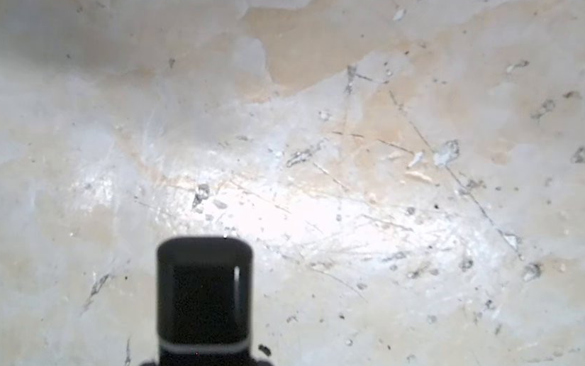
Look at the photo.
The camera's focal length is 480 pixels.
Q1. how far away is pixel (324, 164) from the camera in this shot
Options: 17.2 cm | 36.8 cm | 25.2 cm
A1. 17.2 cm

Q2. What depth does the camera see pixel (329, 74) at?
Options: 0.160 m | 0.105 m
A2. 0.160 m

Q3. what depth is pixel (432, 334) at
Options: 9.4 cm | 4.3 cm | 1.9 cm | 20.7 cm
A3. 20.7 cm

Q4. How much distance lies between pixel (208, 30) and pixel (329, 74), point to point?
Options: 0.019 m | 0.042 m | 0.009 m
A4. 0.042 m

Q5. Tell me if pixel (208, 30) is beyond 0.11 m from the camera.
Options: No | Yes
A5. Yes

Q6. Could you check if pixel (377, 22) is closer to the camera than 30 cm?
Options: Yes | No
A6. Yes

